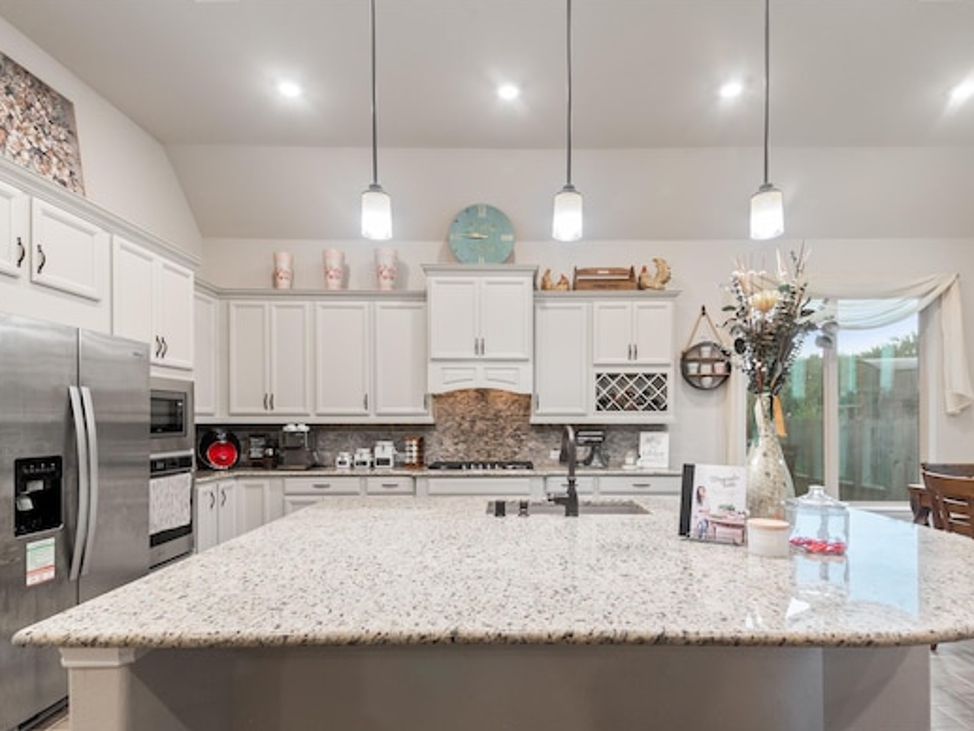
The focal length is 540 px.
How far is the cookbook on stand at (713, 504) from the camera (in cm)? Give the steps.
Endpoints: (712, 464), (712, 542)
True span ≈ 23.6 cm
Span in the image = 542 - 464 = 78 px
Depth = focal length · true span / span in the image = 540 · 23.6 / 78 = 163.4 cm
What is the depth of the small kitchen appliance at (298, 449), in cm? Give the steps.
Endpoints: (296, 423), (296, 469)
True span ≈ 38.9 cm
Span in the image = 469 - 423 = 46 px
Depth = focal length · true span / span in the image = 540 · 38.9 / 46 = 456.7 cm
